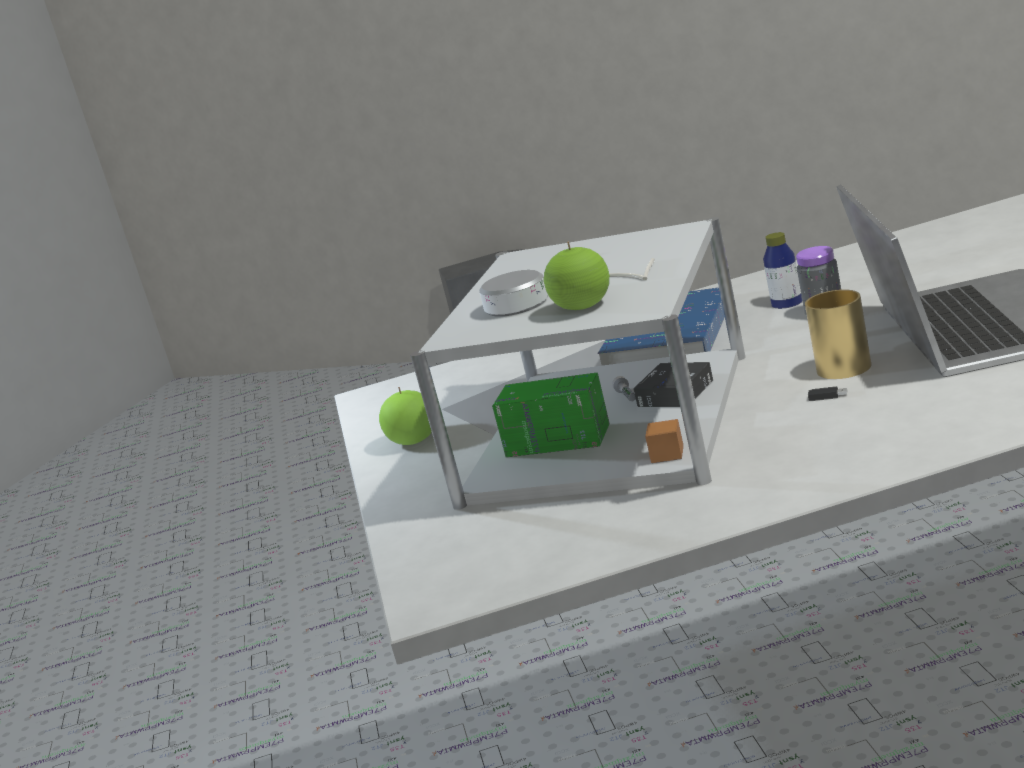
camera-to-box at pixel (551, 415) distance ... 1.8 meters.
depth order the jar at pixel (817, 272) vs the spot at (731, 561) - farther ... The spot at (731, 561).
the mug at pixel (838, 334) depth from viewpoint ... 1.8 meters.
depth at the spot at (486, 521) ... 1.7 meters.
